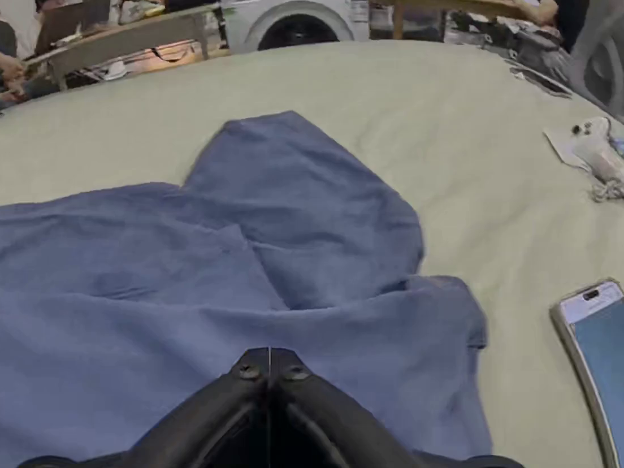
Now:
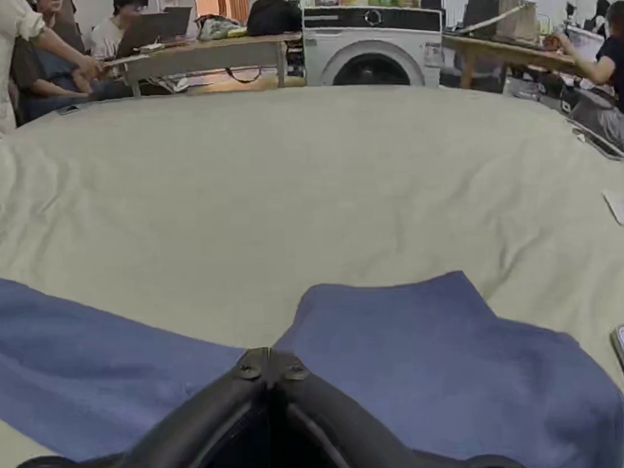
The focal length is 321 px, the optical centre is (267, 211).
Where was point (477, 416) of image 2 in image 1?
hidden
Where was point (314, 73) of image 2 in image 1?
[237, 42]
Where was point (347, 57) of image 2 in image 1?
[270, 21]
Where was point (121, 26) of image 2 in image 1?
[42, 22]
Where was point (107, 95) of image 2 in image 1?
[33, 95]
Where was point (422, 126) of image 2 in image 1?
[333, 79]
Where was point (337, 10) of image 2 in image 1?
out of view
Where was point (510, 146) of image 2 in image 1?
[433, 89]
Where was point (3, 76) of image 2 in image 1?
out of view
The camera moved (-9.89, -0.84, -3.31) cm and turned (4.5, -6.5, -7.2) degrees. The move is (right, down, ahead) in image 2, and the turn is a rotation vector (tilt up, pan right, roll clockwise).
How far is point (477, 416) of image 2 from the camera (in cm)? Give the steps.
In image 1: hidden, so can't triangulate
Depth ~ 13.3 cm
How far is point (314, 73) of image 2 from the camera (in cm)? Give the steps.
In image 1: (237, 42)
Lens distortion: too large to triangulate
Depth ~ 129.2 cm
